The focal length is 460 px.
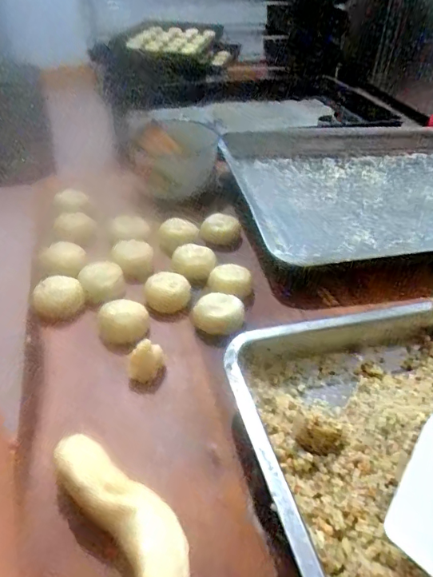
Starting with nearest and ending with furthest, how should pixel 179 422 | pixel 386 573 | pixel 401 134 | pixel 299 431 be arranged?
pixel 386 573
pixel 299 431
pixel 179 422
pixel 401 134

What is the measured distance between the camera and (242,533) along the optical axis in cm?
34.2

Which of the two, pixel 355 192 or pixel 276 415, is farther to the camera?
pixel 355 192

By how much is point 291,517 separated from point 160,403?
172mm

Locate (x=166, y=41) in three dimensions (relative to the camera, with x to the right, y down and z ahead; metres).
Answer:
(-0.242, -1.201, 2.241)

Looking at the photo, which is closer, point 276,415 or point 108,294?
point 276,415

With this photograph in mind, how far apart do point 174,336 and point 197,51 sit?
189.5 cm

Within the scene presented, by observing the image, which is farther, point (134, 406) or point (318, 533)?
point (134, 406)

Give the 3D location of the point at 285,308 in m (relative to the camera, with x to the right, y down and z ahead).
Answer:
(0.080, 0.024, 0.536)

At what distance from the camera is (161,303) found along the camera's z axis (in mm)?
519

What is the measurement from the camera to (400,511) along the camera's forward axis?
0.28m

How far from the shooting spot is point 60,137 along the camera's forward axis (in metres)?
1.17

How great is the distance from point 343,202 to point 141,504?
0.57 metres

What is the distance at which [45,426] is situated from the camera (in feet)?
1.37

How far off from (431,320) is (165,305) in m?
0.28

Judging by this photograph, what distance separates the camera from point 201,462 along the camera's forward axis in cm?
39.1

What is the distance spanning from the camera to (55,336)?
0.49 m

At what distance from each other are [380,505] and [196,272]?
0.33 meters

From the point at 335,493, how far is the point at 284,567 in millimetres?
61

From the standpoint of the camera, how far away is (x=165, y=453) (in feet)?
1.31

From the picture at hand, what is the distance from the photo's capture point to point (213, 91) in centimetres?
182.0

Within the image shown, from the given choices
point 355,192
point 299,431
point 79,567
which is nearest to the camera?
point 79,567

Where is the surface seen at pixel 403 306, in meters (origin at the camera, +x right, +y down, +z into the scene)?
(0.193, 0.019, 0.478)
